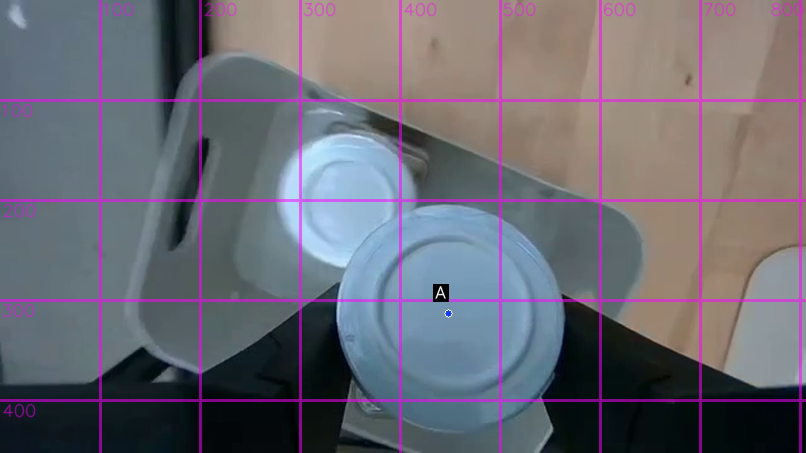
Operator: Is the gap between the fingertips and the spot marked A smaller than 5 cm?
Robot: yes
